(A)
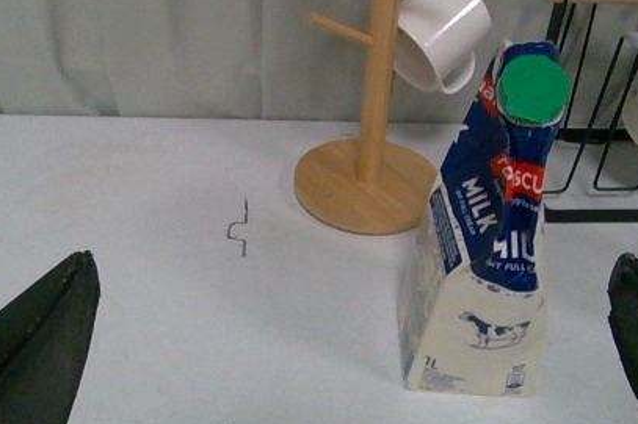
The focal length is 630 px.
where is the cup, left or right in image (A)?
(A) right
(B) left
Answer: A
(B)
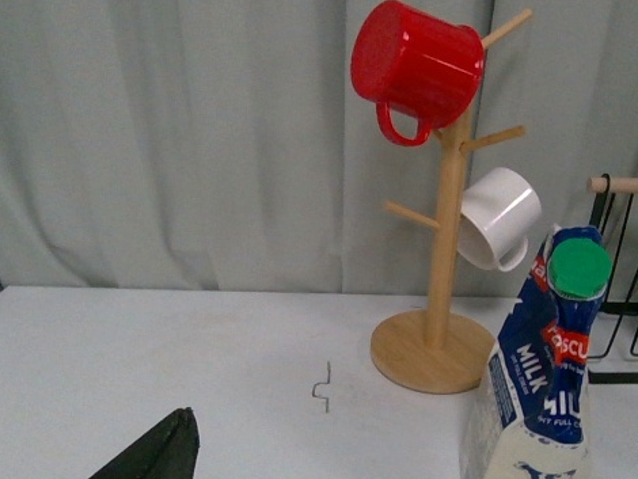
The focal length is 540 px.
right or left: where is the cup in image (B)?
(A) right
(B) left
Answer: A
